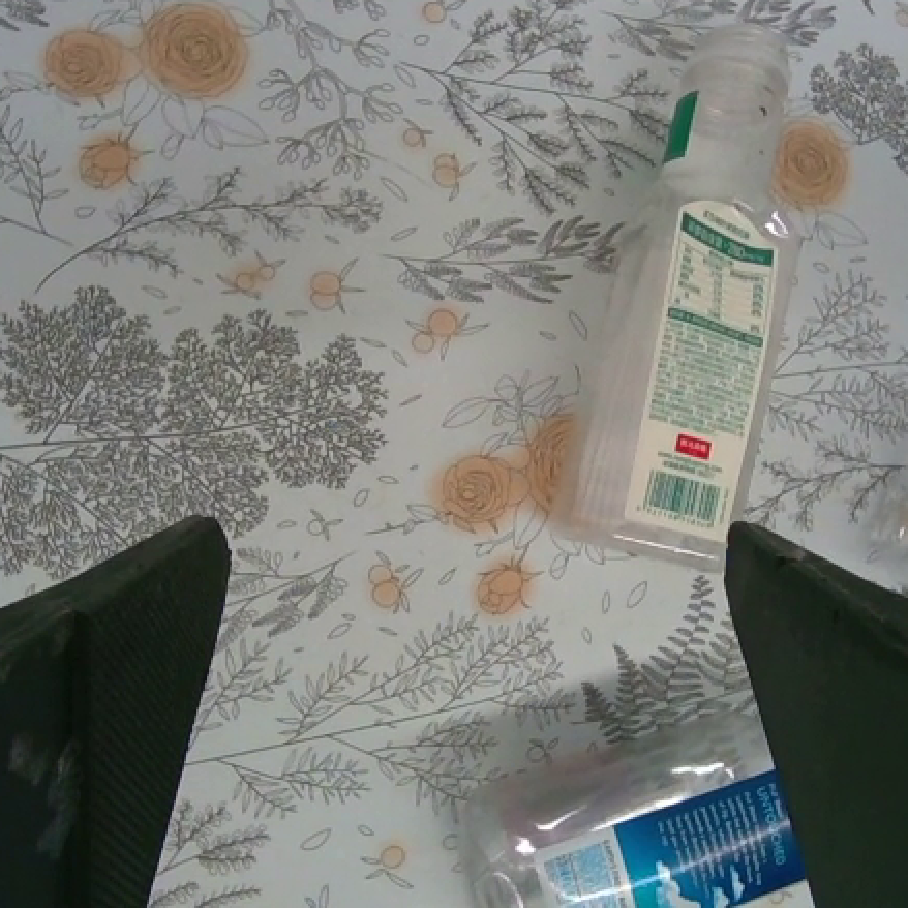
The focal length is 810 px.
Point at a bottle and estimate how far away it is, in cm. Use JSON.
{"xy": [706, 271], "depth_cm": 27.9}
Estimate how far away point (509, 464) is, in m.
0.322
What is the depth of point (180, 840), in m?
0.290
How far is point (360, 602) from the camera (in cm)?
30.8
